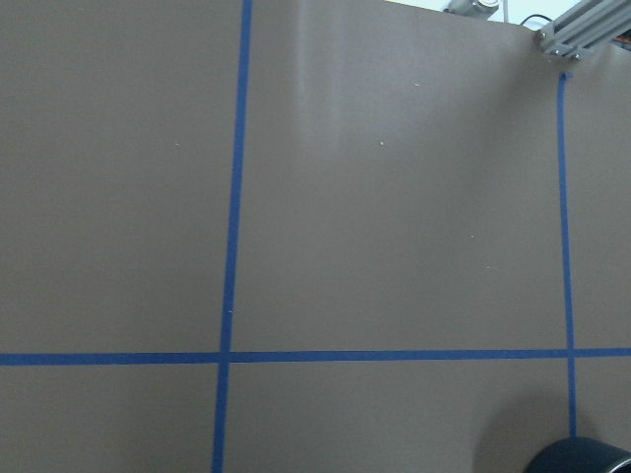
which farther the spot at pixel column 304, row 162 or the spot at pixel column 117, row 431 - the spot at pixel column 304, row 162
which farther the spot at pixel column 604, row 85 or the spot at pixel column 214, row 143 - the spot at pixel column 604, row 85
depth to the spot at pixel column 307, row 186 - 0.47 meters
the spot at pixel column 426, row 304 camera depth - 0.49 meters
